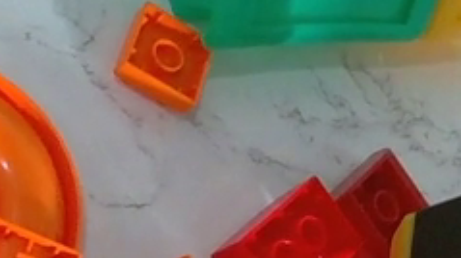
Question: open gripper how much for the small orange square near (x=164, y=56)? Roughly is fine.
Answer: Approx. 3 centimetres

